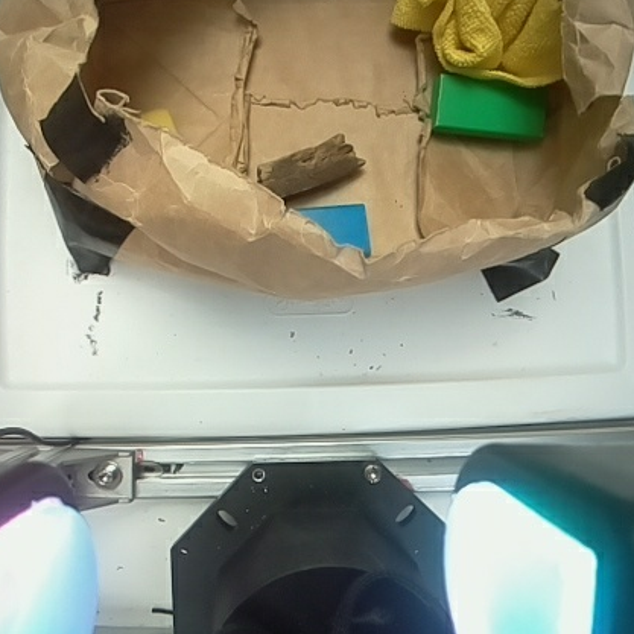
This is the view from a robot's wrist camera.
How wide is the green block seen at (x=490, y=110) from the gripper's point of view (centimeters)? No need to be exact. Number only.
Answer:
3
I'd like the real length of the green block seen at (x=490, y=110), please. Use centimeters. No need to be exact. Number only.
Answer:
6
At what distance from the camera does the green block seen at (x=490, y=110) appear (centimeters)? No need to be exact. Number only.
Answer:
27
